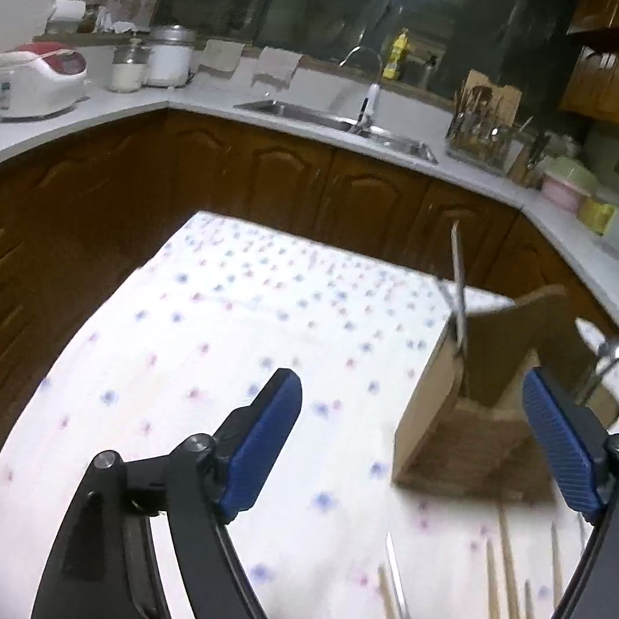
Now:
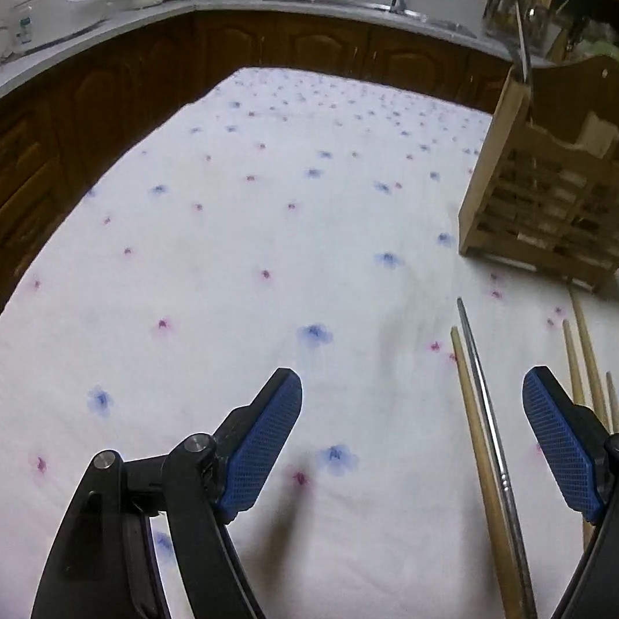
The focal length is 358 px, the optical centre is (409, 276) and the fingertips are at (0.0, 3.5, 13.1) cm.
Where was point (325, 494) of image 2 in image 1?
out of view
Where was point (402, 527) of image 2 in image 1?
out of view
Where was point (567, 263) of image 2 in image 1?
[497, 482]
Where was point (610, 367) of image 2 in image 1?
[530, 575]
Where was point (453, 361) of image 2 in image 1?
[379, 593]
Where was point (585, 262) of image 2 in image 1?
[516, 477]
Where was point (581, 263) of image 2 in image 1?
[512, 478]
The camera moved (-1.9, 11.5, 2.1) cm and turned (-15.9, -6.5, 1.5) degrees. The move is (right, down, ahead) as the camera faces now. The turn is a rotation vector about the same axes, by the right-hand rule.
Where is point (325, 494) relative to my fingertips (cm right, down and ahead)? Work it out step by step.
Same point in image 1: out of view, so can't triangulate
Estimated depth ≈ 13.9 cm
Right of the camera ≈ -3.9 cm
Down from the camera ≈ 10.0 cm
From the fingertips = (right, down, depth) − fingertips = (-3.9, 10.0, 13.9) − (0.0, 3.5, 13.1) = (-3.9, 6.5, 0.8) cm
Between the fingers? no
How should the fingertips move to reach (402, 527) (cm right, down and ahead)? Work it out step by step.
Same point in image 1: out of view, so can't triangulate
Estimated depth ≈ 13.6 cm
Right of the camera ≈ -0.3 cm
Down from the camera ≈ 11.6 cm
From the fingertips = (right, down, depth) − fingertips = (-0.3, 11.6, 13.6) − (0.0, 3.5, 13.1) = (-0.3, 8.1, 0.5) cm
Between the fingers? no
